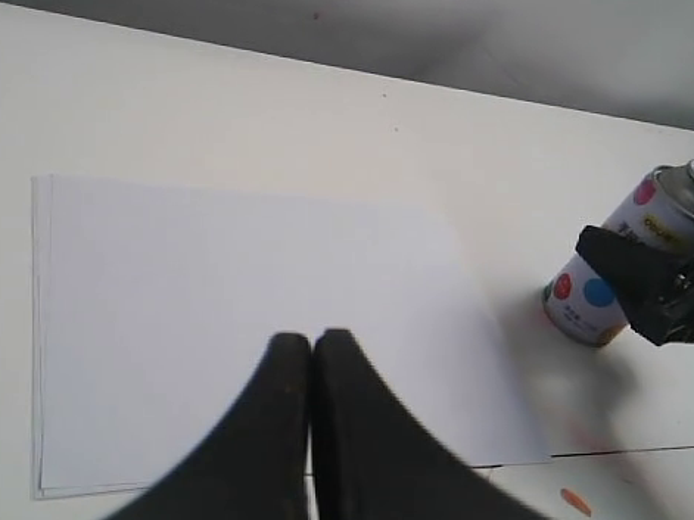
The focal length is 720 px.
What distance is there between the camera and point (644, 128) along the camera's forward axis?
864 mm

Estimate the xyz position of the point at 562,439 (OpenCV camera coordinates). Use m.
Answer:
(0.137, 0.114, 0.483)

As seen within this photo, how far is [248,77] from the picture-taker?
0.612 meters

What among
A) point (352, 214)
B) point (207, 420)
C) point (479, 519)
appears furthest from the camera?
point (352, 214)

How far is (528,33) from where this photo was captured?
833 millimetres

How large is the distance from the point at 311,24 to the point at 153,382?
0.477 meters

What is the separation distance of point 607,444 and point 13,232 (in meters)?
0.397

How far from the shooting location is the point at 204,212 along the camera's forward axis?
48.7cm

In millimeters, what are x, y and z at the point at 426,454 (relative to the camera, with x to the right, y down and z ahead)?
(9, 21, 81)

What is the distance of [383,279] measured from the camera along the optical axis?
51.8 centimetres

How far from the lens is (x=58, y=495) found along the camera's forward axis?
33.7cm

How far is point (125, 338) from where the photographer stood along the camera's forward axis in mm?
403

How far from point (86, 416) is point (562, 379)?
321 mm

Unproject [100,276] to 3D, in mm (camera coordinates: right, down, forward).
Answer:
(-144, 10, 421)

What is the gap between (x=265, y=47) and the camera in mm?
755

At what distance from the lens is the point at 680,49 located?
0.919 metres

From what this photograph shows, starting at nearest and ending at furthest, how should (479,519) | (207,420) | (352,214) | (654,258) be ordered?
1. (479,519)
2. (207,420)
3. (654,258)
4. (352,214)

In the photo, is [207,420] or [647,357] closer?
[207,420]

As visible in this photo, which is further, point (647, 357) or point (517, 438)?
point (647, 357)

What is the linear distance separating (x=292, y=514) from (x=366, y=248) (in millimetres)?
468

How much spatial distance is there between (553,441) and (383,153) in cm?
26.7

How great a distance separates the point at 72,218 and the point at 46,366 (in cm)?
10.4

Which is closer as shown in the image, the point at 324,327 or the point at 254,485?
the point at 254,485
